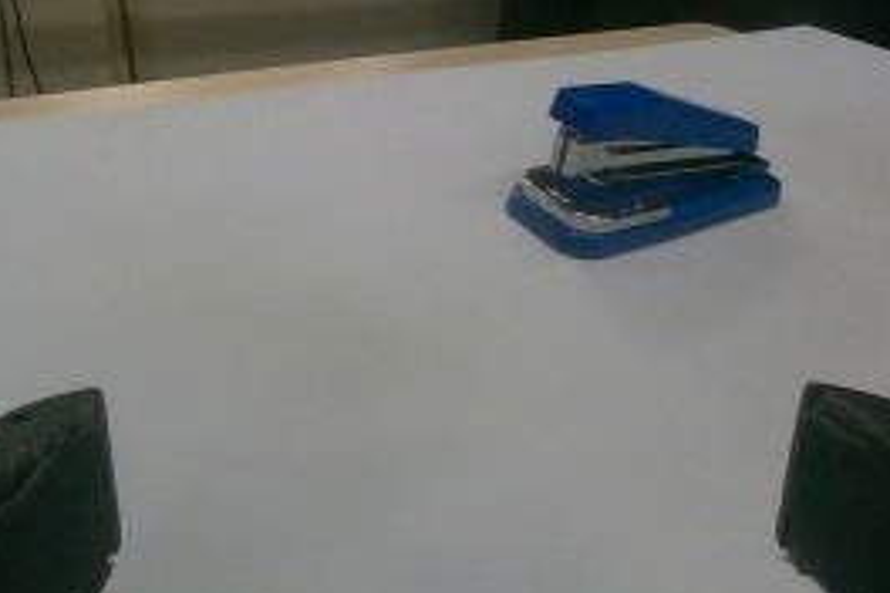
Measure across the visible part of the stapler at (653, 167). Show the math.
True size: about 6.6 cm
Opposite edges: (625, 252), (676, 98)
Size in pixels = sqrt((676 - 625)^2 + (252 - 98)^2) = 162 px
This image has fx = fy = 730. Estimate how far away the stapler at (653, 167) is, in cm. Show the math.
Distance from the camera = focal length * true size / size in pixels = 730 * 6.6 / 162 = 29.7 cm
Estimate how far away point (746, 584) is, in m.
0.186
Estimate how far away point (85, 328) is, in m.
0.249
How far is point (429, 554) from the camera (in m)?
0.187
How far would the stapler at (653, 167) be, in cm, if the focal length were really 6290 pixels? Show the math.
Distance from the camera = focal length * true size / size in pixels = 6290 * 6.6 / 162 = 256.3 cm
